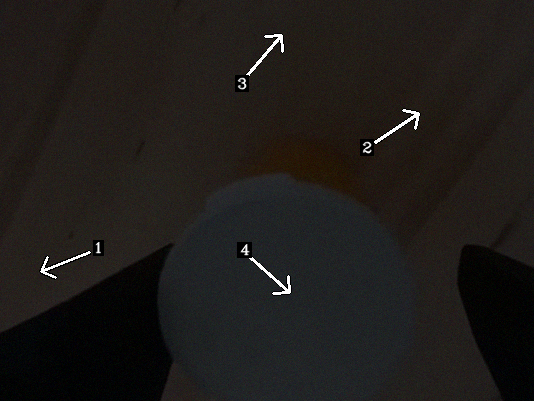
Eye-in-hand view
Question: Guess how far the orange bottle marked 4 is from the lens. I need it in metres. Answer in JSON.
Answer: {"result_m": 0.080}

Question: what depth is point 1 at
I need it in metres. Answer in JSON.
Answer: {"result_m": 0.160}

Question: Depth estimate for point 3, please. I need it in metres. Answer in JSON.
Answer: {"result_m": 0.130}

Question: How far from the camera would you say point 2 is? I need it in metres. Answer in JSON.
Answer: {"result_m": 0.133}

